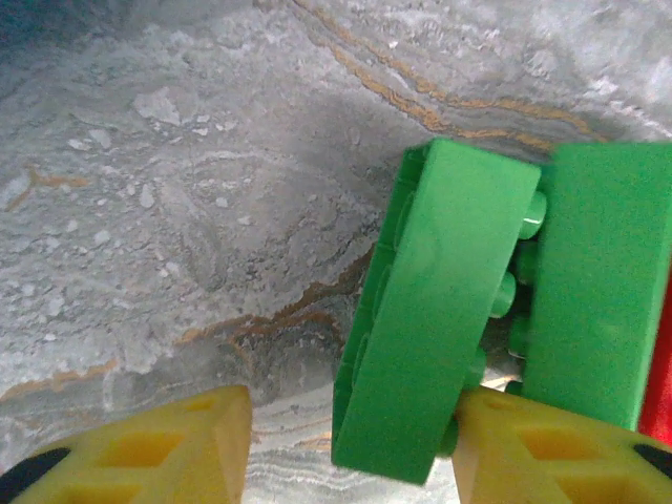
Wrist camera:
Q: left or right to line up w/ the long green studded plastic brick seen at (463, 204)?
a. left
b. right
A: b
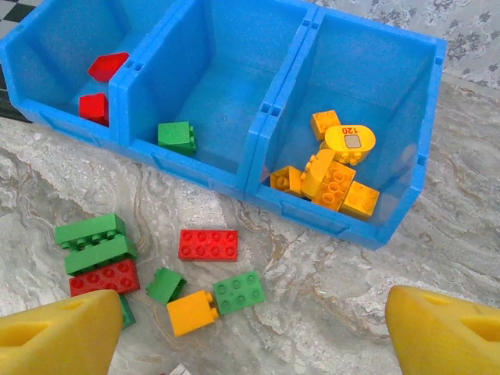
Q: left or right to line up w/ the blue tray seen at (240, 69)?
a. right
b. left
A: b
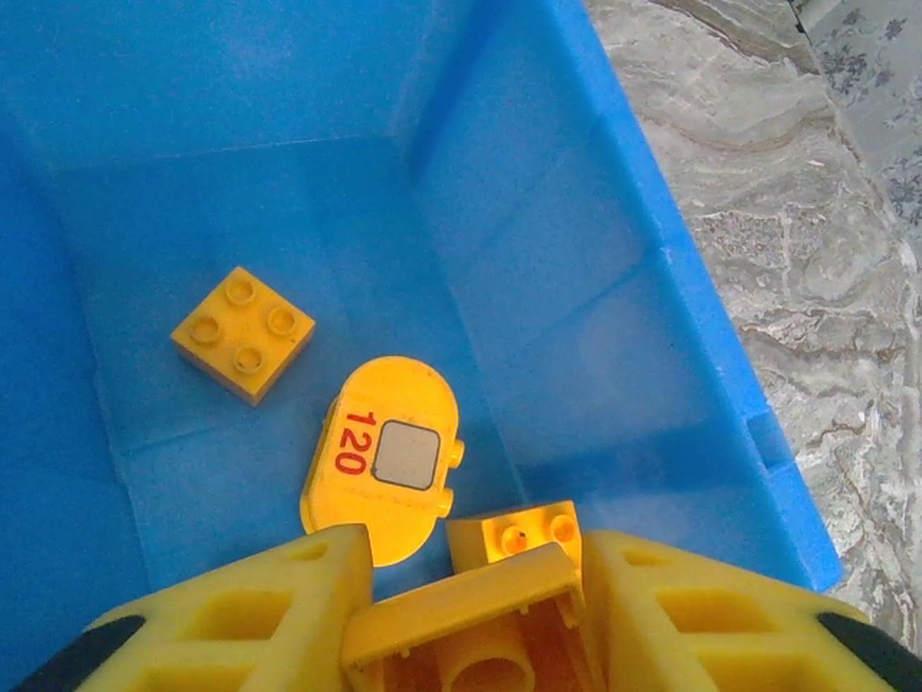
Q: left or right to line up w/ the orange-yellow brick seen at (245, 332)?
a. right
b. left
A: b
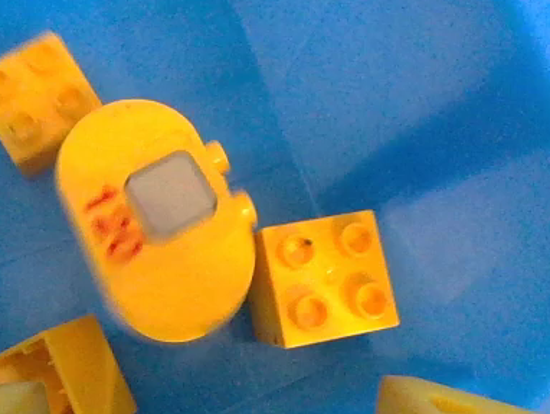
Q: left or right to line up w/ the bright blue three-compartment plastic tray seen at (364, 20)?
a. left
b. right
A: b
